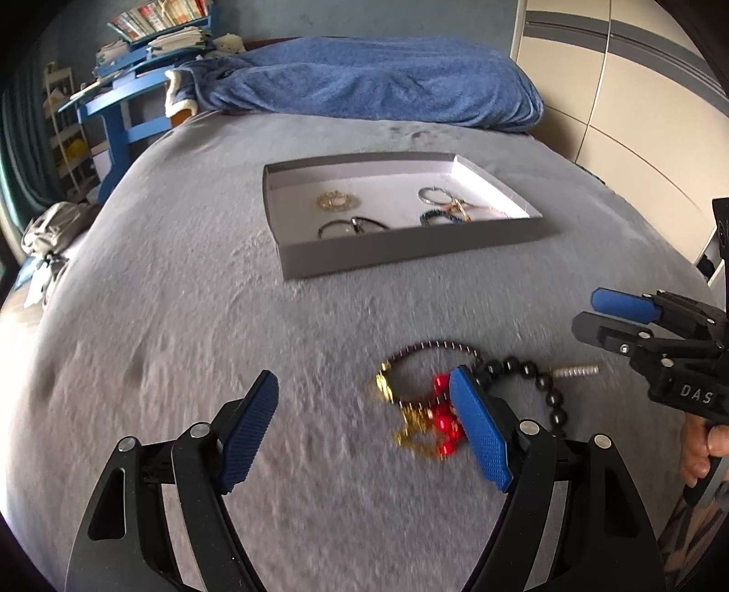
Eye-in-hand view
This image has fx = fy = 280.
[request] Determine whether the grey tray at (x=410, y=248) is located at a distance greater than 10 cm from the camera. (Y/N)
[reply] Y
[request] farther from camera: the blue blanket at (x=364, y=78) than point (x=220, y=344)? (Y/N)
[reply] Y
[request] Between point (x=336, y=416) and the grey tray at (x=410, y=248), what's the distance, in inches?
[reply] About 5.9 in
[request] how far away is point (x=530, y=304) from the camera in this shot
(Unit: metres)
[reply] About 0.221 m
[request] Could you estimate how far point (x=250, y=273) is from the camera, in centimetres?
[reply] About 22.2 cm
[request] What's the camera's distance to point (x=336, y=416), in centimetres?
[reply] About 14.9 cm
